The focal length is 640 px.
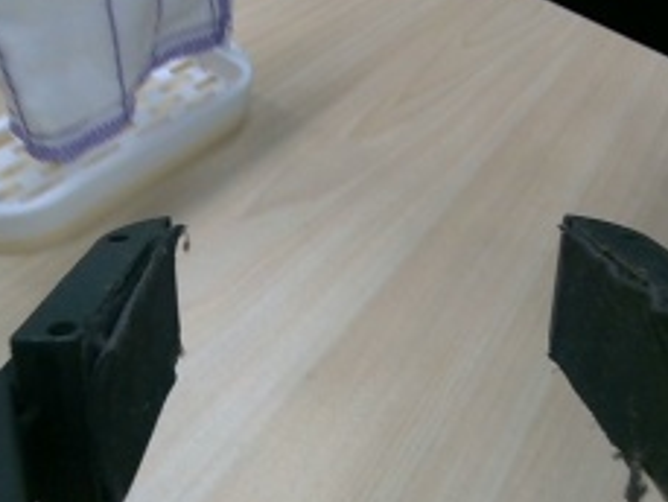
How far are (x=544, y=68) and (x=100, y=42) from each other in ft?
1.050

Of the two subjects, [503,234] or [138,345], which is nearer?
[138,345]

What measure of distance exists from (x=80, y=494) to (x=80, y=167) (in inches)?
8.96

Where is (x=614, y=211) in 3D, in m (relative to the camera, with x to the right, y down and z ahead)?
(0.153, -0.022, 0.348)

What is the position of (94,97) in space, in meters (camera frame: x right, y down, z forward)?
(-0.085, -0.054, 0.219)

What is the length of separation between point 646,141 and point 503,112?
0.312 ft

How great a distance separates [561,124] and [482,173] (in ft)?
0.280

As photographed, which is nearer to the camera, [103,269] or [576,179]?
[103,269]

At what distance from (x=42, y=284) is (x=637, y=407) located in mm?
225

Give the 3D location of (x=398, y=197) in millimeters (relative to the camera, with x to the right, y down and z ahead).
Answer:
(32, -28, 321)

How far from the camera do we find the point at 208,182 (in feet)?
0.984

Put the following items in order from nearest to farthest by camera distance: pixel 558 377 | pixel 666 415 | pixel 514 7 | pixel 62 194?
pixel 666 415
pixel 62 194
pixel 558 377
pixel 514 7

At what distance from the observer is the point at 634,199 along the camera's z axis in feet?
1.180

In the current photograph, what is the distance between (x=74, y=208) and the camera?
25.2 cm

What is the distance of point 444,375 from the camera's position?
25.9 cm

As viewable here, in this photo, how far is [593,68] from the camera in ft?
1.466

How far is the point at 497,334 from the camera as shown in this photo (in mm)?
278

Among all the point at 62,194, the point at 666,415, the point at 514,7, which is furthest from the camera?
the point at 514,7

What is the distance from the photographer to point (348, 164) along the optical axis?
328 mm

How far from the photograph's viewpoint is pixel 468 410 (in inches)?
9.89

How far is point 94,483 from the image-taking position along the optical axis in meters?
0.070

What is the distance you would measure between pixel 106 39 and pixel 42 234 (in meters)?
0.084
